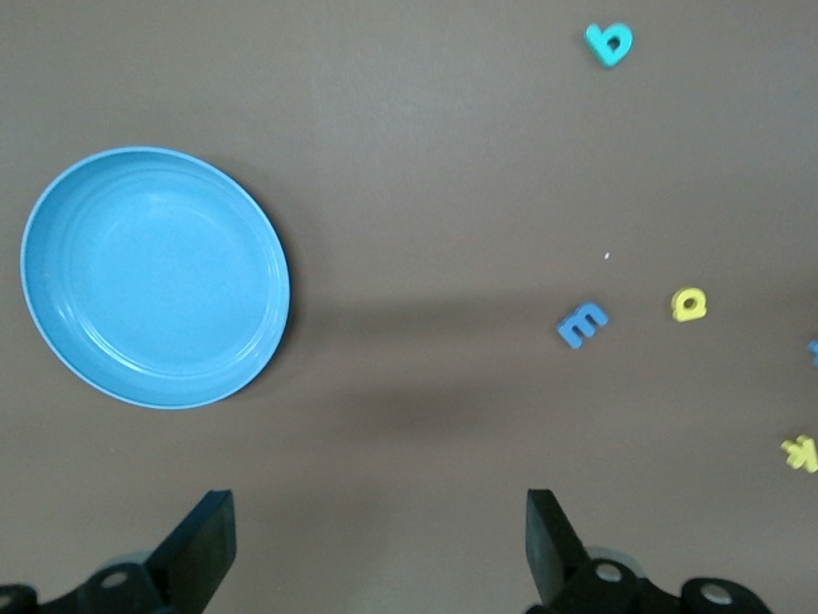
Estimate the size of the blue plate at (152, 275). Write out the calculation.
True size ≈ 19.6 cm
Edge pixels: (21, 278), (288, 278)
Apparent size = 288 − 21 = 267 px
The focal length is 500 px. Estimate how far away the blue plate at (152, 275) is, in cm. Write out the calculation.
Depth = focal length × true size ÷ apparent size = 500 × 19.6 ÷ 267 = 36.7 cm
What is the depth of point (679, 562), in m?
0.456
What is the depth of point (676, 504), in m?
0.443
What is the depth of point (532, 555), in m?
0.143
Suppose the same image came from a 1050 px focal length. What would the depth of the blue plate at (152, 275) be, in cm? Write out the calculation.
Depth = focal length × true size ÷ apparent size = 1050 × 19.6 ÷ 267 = 77.1 cm
